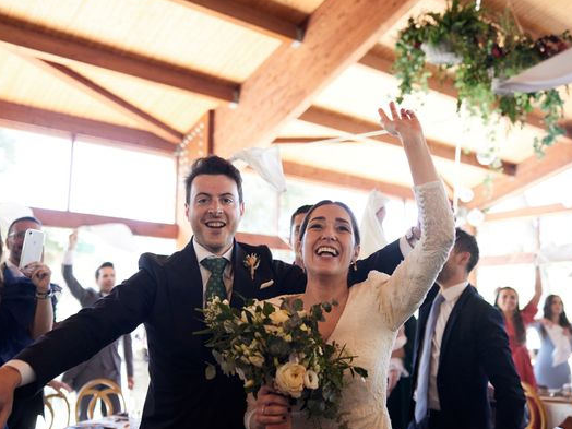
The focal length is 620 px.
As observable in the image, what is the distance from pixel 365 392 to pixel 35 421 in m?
1.98

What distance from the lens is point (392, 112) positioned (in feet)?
5.80

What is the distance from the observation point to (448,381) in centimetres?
262

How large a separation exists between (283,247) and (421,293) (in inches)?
325

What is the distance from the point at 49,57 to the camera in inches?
257

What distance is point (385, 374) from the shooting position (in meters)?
1.70

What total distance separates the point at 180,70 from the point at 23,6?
1.91m

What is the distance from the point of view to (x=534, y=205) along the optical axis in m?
11.4

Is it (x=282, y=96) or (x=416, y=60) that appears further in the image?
(x=282, y=96)

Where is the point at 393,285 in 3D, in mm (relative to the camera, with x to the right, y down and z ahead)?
(298, 197, 1718)

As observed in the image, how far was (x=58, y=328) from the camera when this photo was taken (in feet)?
4.76

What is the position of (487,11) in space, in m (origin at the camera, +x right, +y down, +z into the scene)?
(1.54, -1.56, 4.77)

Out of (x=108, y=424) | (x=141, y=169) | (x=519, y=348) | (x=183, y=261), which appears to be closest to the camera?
(x=183, y=261)

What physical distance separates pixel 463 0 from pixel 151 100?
4.04 metres

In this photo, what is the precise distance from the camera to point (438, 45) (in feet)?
14.9

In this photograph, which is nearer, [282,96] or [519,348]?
[519,348]

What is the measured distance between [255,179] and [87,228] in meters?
3.78

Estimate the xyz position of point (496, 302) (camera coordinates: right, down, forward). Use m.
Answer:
(2.04, 0.86, 6.03)

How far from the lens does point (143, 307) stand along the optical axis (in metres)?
1.73

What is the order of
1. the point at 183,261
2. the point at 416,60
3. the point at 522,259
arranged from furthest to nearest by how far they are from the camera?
the point at 522,259
the point at 416,60
the point at 183,261

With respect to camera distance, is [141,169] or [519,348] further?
[141,169]

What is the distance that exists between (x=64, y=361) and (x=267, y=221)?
8.46 metres

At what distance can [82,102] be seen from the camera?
7.89 m
